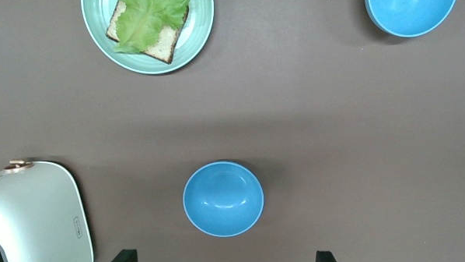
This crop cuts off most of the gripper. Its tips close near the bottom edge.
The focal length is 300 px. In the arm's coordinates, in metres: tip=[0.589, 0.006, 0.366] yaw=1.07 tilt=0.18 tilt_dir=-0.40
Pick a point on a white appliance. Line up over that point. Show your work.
White appliance: pixel (39, 225)
Where the gripper would land: (237, 123)
Gap right in the image: about -0.286 m
Gap up in the image: about -0.119 m
Image right, in the arm's axes = (cos(yaw), sin(yaw)) = (cos(1.07), sin(1.07)) = (0.480, 0.877)
Image up, in the arm's axes = (-sin(yaw), cos(yaw)) = (-0.877, 0.480)
Move = gap right * image right + gap up * image up = -0.286 * (0.480, 0.877) + (-0.119) * (-0.877, 0.480) = (-0.033, -0.308) m
New position = tip + move = (0.589, 0.006) + (-0.033, -0.308) = (0.556, -0.302) m
Distance to move = sqrt((-0.033)^2 + (-0.308)^2) = 0.310 m
Lined up already (within 0.02 m)? 0.310 >= 0.02, so no
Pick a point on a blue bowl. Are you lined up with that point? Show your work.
Blue bowl: pixel (222, 199)
Where the gripper would land: (237, 123)
Gap right in the image: about -0.030 m
Gap up in the image: about -0.139 m
Image right, in the arm's axes = (cos(yaw), sin(yaw)) = (cos(1.07), sin(1.07)) = (0.480, 0.877)
Image up, in the arm's axes = (-sin(yaw), cos(yaw)) = (-0.877, 0.480)
Move = gap right * image right + gap up * image up = -0.030 * (0.480, 0.877) + (-0.139) * (-0.877, 0.480) = (0.108, -0.093) m
New position = tip + move = (0.589, 0.006) + (0.108, -0.093) = (0.697, -0.087) m
Distance to move = sqrt(0.108^2 + (-0.093)^2) = 0.143 m
Lined up (within 0.02 m)? 0.143 >= 0.02, so no
